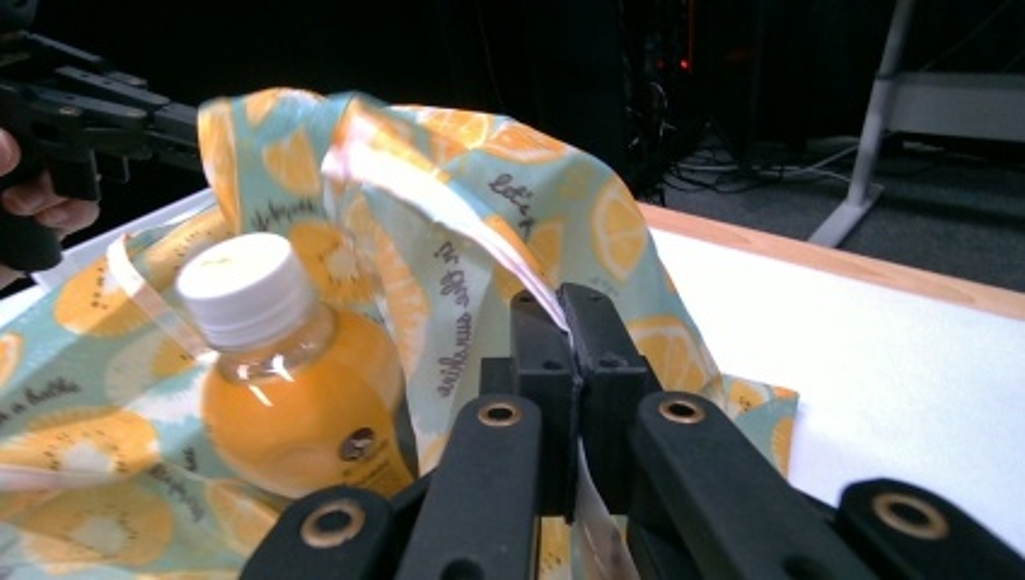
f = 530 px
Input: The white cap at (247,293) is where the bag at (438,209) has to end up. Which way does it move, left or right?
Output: left
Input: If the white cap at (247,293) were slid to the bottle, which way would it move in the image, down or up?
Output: down
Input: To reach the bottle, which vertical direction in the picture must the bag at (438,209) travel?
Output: down
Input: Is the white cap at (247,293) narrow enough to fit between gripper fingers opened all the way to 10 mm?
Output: nope
